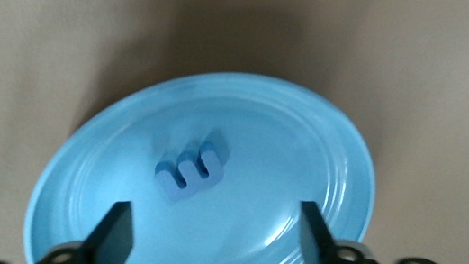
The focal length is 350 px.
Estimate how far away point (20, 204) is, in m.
0.194
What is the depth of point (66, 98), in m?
0.178
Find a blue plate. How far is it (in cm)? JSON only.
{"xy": [224, 238], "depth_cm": 22.7}
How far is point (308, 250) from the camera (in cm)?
13.5
